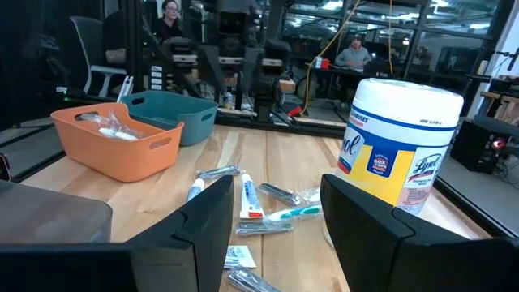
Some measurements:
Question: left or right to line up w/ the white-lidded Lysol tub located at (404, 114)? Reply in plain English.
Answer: That's right.

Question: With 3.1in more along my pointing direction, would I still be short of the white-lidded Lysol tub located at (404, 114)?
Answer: yes

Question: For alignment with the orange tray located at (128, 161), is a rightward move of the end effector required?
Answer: no

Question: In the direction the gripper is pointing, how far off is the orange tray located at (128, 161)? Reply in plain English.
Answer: Something like 10.7in.

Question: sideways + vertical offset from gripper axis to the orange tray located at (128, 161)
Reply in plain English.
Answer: Move 8.2in to the left and 4.1in down.

